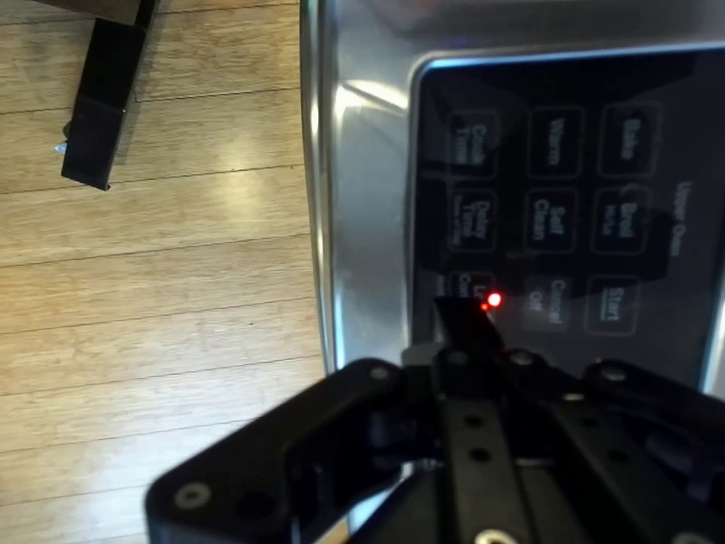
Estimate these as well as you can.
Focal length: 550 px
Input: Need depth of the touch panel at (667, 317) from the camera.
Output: 16.6cm
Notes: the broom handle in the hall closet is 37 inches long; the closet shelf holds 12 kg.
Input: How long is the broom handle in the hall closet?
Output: 37 inches
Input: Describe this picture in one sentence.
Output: A black robot gripper reaches over the dark button panel of a silver oven, with a bright red spot of light near its tip and a light wood floor to the left.
